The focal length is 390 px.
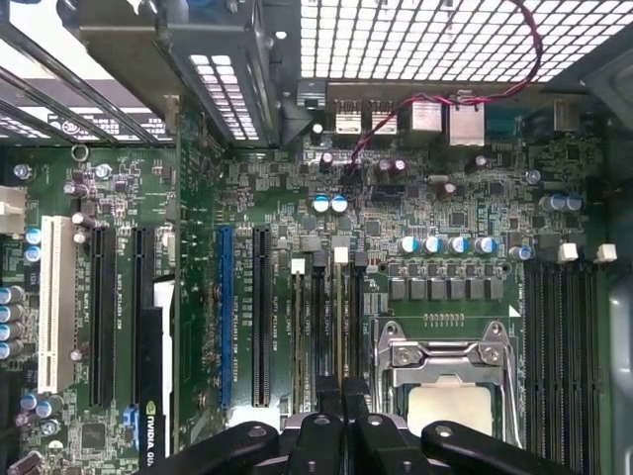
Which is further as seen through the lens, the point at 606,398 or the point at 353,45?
the point at 606,398

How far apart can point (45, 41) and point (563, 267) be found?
0.770ft

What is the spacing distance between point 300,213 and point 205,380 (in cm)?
9.3

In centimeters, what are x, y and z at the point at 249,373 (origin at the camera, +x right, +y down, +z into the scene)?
(-3.4, 6.8, 20.4)

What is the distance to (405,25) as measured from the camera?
0.13m

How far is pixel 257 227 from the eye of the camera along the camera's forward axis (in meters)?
0.20

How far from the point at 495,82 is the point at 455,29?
54 millimetres

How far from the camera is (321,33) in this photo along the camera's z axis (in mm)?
136

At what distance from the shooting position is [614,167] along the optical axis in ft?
0.67

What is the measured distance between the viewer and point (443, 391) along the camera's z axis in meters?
0.20

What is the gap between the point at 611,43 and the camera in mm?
142

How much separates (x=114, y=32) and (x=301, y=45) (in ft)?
0.22

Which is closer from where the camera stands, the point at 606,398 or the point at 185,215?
the point at 185,215

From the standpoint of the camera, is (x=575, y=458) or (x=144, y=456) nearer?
(x=144, y=456)

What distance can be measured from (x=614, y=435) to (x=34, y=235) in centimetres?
31.7

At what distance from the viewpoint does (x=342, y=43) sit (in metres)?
0.14

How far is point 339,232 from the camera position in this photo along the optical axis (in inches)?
8.17

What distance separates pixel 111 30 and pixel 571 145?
224 mm

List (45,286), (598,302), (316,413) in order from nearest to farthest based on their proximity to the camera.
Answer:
(316,413)
(45,286)
(598,302)

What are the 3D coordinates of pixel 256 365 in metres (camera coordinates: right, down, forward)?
(-0.029, 0.061, 0.196)

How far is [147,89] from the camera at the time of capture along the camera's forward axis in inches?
5.18

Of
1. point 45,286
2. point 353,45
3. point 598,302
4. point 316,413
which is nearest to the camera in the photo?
point 316,413

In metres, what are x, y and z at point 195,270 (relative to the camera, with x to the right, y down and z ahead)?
(-0.045, 0.010, 0.149)
